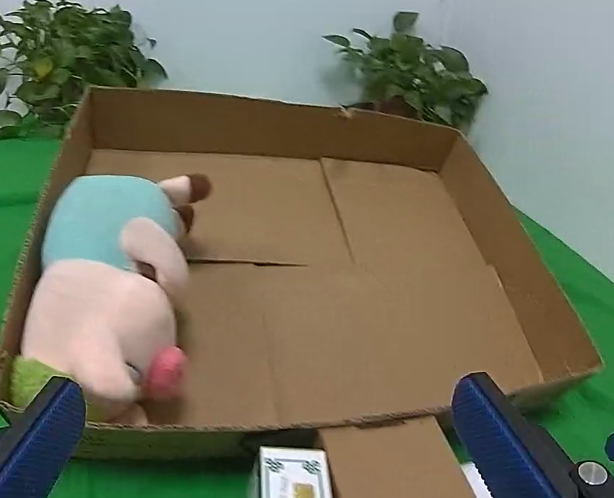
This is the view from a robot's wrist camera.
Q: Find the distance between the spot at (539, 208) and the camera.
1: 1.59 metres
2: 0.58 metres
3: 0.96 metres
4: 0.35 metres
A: 3
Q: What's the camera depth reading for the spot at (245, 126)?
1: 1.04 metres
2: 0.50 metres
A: 2
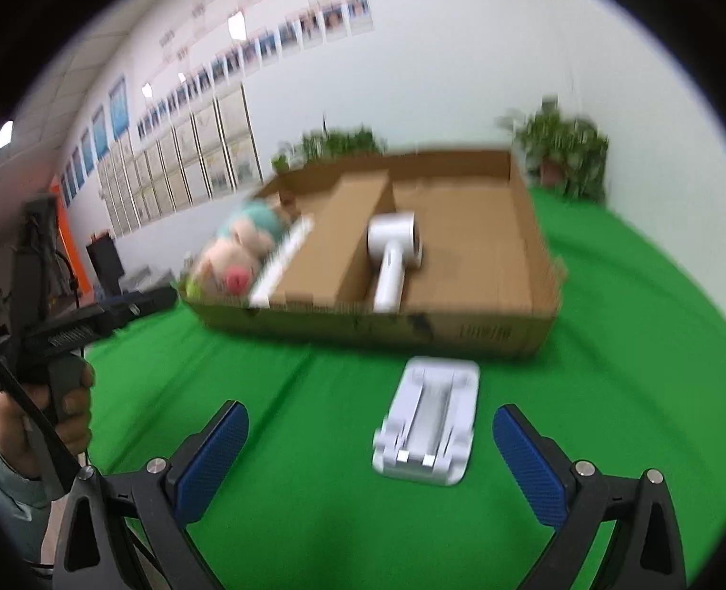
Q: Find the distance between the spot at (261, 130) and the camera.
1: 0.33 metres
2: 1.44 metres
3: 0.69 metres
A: 2
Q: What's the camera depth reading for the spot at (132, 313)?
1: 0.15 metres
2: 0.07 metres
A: 1
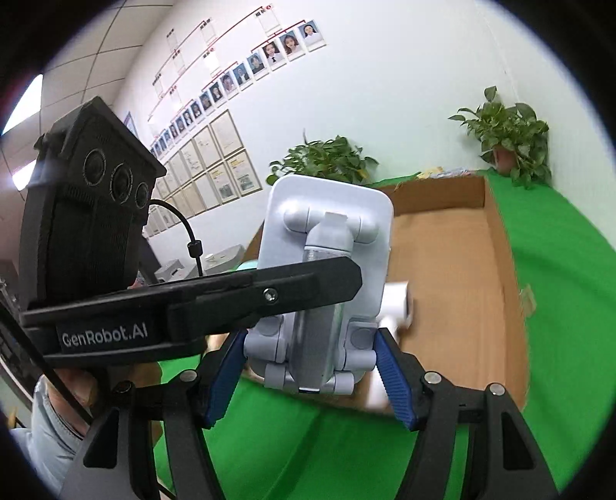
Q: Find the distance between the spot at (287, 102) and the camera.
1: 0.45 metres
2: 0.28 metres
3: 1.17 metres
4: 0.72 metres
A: 3
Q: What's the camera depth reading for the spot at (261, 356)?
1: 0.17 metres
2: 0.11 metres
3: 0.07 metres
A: 2
